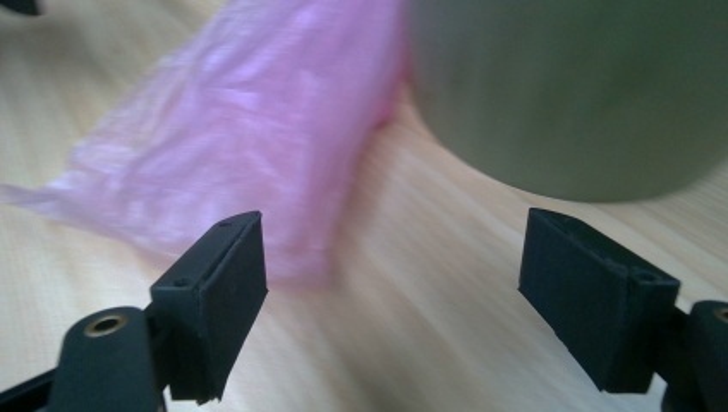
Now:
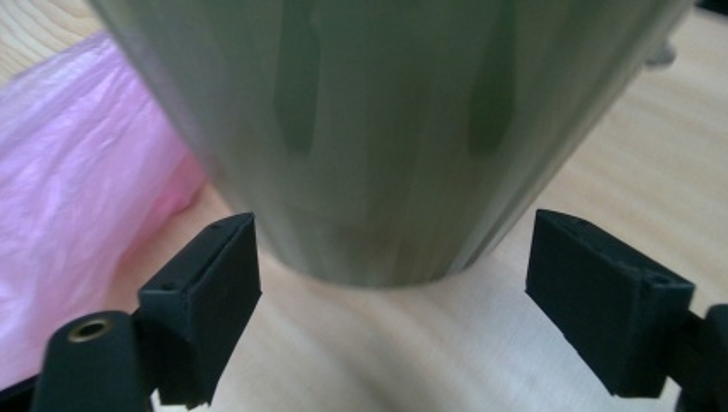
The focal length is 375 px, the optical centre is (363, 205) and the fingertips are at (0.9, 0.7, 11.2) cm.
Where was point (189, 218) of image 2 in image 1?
[388, 134]
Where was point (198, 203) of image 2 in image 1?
[395, 122]
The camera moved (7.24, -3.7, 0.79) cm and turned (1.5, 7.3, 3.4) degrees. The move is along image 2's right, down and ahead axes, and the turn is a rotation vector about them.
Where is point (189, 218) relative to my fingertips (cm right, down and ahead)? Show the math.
In image 1: (388, 134)
Lens distortion: small
Corrected for the turn = (388, 134) rotated by (-1.5, -7.3, -3.4) degrees = (336, 144)
Parallax in x = 336 − 189 = 147 px
Pixels from centre = 336 − 363 = -27 px
Depth = (focal length × move right − pixels from centre × move ahead) ÷ parallax = (375 × 7.24 − (-27) × 0.79) ÷ 147 = (2715 − (-21.33)) ÷ 147 = 2736.33 ÷ 147 = 18.6 cm
Right of the camera = (x − centre x) × depth ÷ focal length = (189 − 363) × 18.6 ÷ 375 = -8.6 cm
Down from the camera = (y − centre y) × depth ÷ focal length = (218 − 205) × 18.6 ÷ 375 = 0.6 cm
From the fingertips = (right, down, depth) − fingertips = (-8.6, 0.6, 18.6) − (0.9, 0.7, 11.2) = (-9.5, -0.1, 7.4) cm
Would closing now pinch that exact spot? no
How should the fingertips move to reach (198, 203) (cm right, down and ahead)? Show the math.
In image 1: (395, 122)
Lens distortion: small
Corrected for the turn = (395, 122) rotated by (-1.5, -7.3, -3.4) degrees = (342, 132)
Parallax in x = 342 − 198 = 144 px
Pixels from centre = 342 − 363 = -21 px
Depth = (focal length × move right − pixels from centre × move ahead) ÷ parallax = (375 × 7.24 − (-21) × 0.79) ÷ 144 = (2715 − (-16.59)) ÷ 144 = 2731.59 ÷ 144 = 19.0 cm
Right of the camera = (x − centre x) × depth ÷ focal length = (198 − 363) × 19.0 ÷ 375 = -8.4 cm
Down from the camera = (y − centre y) × depth ÷ focal length = (203 − 205) × 19.0 ÷ 375 = -0.1 cm
From the fingertips = (right, down, depth) − fingertips = (-8.4, -0.1, 19.0) − (0.9, 0.7, 11.2) = (-9.3, -0.8, 7.8) cm
Would closing now pinch that exact spot? no
